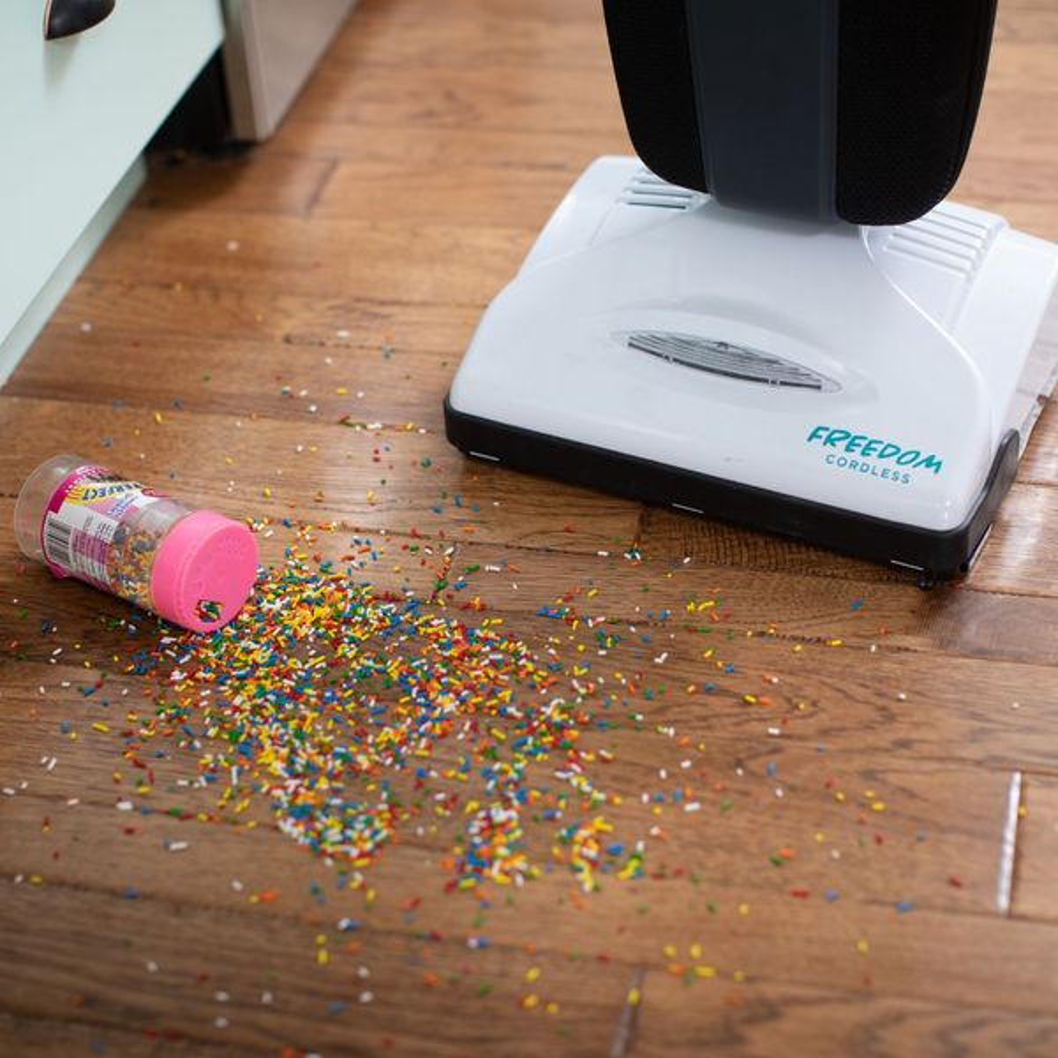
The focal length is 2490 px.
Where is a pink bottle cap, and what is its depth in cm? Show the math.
Location: (203, 572)
Edges: (178, 623), (230, 519)
Size in pixels = √((230 − 178)² + (623 − 519)²) = 116 px
Real size ≈ 5.6 cm
Depth = focal length × real size ÷ size in pixels = 2490 × 5.6 ÷ 116 = 120.2 cm
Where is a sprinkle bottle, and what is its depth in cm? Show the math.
Location: (136, 543)
Edges: (20, 494), (251, 589)
Size in pixels = √((251 − 20)² + (589 − 494)²) = 250 px
Real size ≈ 12.2 cm
Depth = focal length × real size ÷ size in pixels = 2490 × 12.2 ÷ 250 = 121.5 cm
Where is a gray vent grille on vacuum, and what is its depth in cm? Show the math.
Location: (729, 360)
Edges: (626, 335), (838, 387)
Size in pixels = √((838 − 626)² + (387 − 335)²) = 218 px
Real size ≈ 10.9 cm
Depth = focal length × real size ÷ size in pixels = 2490 × 10.9 ÷ 218 = 124.5 cm
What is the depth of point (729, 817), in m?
1.123
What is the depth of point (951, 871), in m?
1.098
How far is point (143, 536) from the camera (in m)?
1.207
